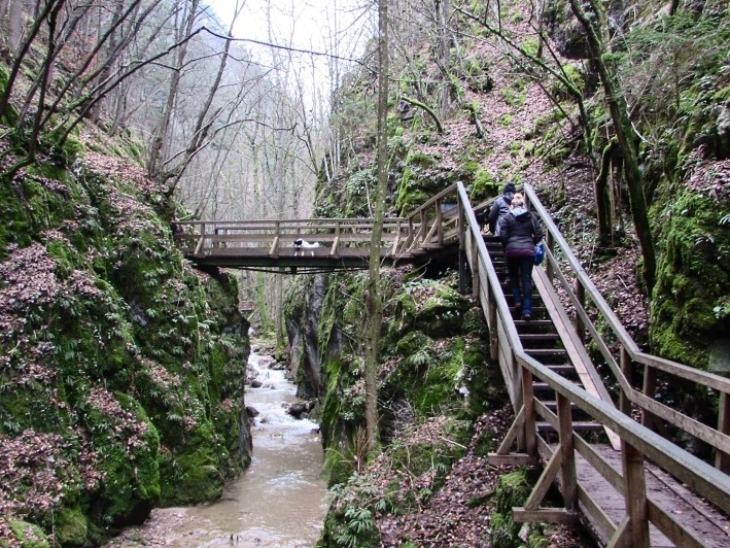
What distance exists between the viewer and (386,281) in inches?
474

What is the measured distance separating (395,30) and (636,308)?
17813mm

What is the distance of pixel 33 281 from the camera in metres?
9.34

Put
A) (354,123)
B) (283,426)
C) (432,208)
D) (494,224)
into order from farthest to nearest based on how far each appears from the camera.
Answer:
(354,123) → (283,426) → (432,208) → (494,224)

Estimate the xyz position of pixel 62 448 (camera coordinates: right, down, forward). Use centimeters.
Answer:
(-484, 278, 879)

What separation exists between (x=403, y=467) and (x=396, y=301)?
11.9 ft

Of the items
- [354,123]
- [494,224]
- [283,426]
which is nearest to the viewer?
[494,224]

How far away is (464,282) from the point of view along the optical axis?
9.72 meters

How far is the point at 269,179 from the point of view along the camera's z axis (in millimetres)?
37130

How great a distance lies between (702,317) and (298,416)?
1835 centimetres

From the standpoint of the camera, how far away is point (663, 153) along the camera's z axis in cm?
779

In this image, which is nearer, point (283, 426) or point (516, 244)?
point (516, 244)

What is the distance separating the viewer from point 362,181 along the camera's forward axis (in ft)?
74.1

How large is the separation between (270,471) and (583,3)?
45.9 ft

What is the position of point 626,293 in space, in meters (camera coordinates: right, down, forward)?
(3.66, 0.26, 8.08)

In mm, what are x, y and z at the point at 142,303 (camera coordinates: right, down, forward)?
(-5233, 682, 12946)

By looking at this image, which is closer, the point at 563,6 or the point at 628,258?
the point at 628,258

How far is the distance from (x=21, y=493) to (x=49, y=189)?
20.4ft

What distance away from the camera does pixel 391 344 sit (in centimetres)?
1078

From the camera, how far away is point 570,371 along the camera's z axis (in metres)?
6.65

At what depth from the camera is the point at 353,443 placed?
35.7 feet

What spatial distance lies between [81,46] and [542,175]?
1621cm

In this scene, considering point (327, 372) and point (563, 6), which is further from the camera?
point (327, 372)
